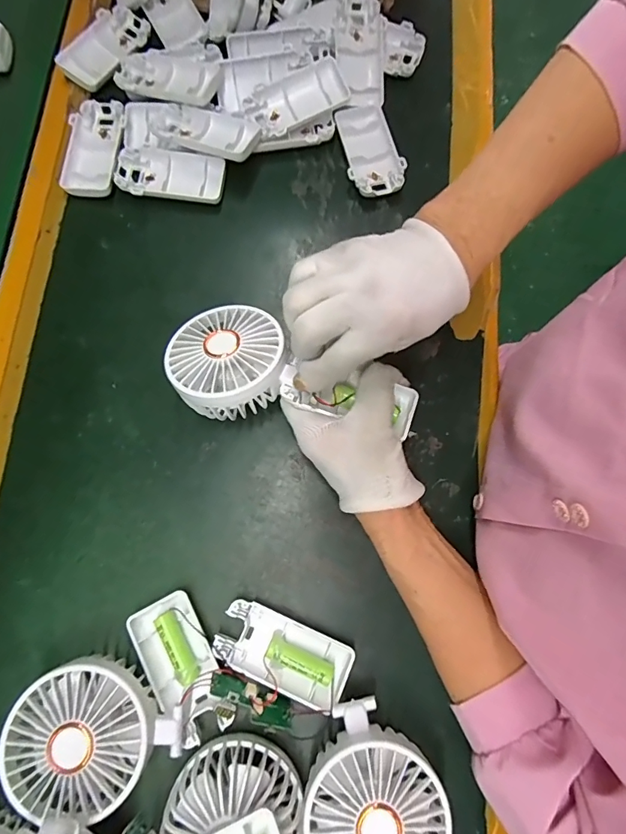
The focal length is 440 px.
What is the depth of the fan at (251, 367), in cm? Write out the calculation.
Edge pixels: (162, 364), (417, 393)
Real span: about 18.7 cm
Span in pixels = sqrt((417 - 162)^2 + (393 - 364)^2) = 257 px
Distance from the camera = focal length * real span / span in pixels = 440 * 18.7 / 257 = 32.0 cm
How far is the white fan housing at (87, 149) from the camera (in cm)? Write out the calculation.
Edge pixels: (99, 102), (83, 197)
Real span: about 8.9 cm
Span in pixels = sqrt((99 - 83)^2 + (197 - 102)^2) = 96 px
Distance from the camera = focal length * real span / span in pixels = 440 * 8.9 / 96 = 40.8 cm
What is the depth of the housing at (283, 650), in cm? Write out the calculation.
Edge pixels: (215, 635), (341, 696)
Real span: about 10.0 cm
Span in pixels = sqrt((341 - 215)^2 + (696 - 635)^2) = 140 px
Distance from the camera = focal length * real span / span in pixels = 440 * 10.0 / 140 = 31.4 cm
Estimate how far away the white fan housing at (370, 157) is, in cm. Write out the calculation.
Edge pixels: (362, 106), (383, 196)
Real span: about 8.6 cm
Span in pixels = sqrt((383 - 362)^2 + (196 - 106)^2) = 92 px
Distance from the camera = focal length * real span / span in pixels = 440 * 8.6 / 92 = 41.1 cm
